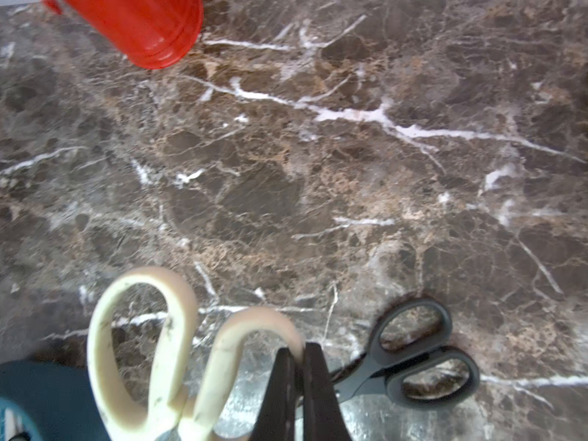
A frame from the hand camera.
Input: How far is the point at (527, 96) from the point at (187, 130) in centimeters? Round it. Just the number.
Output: 28
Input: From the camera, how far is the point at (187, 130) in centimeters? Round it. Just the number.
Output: 23
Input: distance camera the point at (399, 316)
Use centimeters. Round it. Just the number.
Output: 19
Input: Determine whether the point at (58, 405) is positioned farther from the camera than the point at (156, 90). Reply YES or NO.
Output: NO
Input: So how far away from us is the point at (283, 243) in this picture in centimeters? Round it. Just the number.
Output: 21
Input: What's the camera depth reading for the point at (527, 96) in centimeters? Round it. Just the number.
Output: 19
